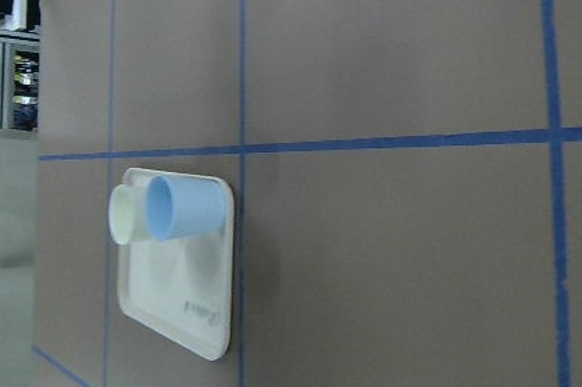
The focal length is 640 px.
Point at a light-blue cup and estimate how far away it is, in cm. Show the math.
Location: (184, 207)
Endpoints: (146, 208), (225, 208)
Span in pixels = 225 − 146 = 79 px
Actual span ≈ 9.6 cm
Depth = focal length × actual span ÷ span in pixels = 640 × 9.6 ÷ 79 = 77.8 cm
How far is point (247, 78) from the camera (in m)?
0.765
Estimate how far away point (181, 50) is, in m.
0.901
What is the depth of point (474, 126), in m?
0.509
